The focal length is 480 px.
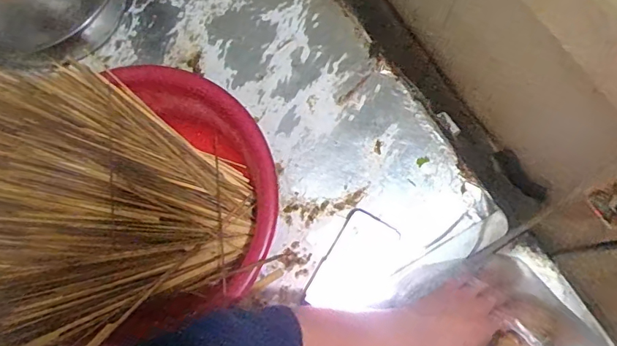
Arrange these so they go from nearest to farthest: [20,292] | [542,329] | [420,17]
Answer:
[20,292] < [542,329] < [420,17]

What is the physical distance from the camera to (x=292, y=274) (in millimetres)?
688

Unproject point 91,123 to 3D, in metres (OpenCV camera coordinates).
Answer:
(-0.279, -0.063, 0.620)

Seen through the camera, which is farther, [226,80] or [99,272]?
[226,80]

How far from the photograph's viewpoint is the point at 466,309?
0.607m

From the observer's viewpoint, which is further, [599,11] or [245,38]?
[245,38]

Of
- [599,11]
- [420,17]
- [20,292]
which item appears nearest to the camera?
[599,11]

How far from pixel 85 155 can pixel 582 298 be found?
2.475 ft

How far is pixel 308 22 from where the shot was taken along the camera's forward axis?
0.815m

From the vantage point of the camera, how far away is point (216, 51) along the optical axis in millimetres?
806

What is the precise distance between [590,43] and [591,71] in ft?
0.110

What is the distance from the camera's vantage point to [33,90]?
582 mm

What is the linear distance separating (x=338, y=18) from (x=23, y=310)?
61.4 centimetres

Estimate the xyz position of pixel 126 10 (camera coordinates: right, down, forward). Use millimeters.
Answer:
(-309, -277, 821)

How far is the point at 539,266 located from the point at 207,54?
25.11 inches

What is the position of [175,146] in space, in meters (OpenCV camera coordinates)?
(-0.181, -0.036, 0.656)

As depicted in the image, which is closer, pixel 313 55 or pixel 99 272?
pixel 99 272

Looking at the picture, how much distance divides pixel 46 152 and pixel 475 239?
23.04 inches

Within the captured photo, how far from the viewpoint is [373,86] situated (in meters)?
0.774

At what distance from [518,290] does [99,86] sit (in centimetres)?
64.0

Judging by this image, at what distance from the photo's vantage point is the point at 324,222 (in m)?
0.711

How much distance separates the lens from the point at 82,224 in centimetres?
60.0

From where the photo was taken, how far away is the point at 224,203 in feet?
2.146
